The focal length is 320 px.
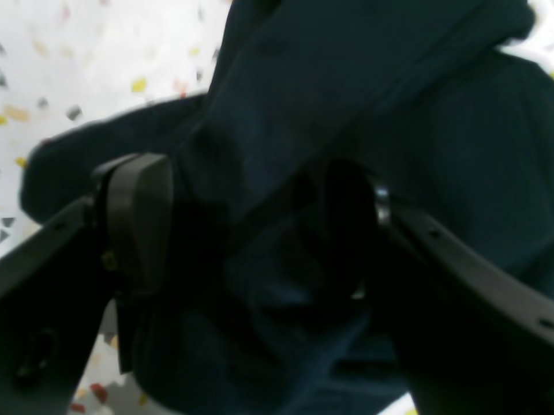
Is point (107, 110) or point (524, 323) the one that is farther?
point (107, 110)

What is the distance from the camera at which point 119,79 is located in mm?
185

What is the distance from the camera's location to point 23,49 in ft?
0.59

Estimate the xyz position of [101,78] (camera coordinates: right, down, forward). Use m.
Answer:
(-0.108, -0.079, 0.184)

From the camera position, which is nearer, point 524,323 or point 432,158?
point 524,323

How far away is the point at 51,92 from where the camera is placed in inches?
7.13

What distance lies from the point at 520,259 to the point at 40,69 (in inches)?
11.19

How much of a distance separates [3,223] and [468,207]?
0.26 metres

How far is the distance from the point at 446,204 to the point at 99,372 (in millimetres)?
225

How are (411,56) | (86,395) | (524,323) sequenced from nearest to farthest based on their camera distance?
(524,323)
(411,56)
(86,395)

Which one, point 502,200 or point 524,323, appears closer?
point 524,323

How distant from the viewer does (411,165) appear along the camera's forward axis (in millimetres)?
159

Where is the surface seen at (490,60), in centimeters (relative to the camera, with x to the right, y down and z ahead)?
(10.2, -7.1, 16.3)

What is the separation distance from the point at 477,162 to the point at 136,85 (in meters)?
0.19

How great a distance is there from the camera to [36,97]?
18.0 centimetres

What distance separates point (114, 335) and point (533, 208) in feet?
0.80

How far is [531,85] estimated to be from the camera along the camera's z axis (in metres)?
0.17

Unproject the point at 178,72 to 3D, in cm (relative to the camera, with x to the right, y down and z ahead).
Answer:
(-6.0, -8.2, 18.7)

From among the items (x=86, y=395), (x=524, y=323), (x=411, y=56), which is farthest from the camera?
(x=86, y=395)

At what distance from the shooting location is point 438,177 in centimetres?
15.9

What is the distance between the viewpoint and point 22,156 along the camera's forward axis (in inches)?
7.13

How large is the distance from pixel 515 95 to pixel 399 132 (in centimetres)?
6.0

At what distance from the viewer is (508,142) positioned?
164mm
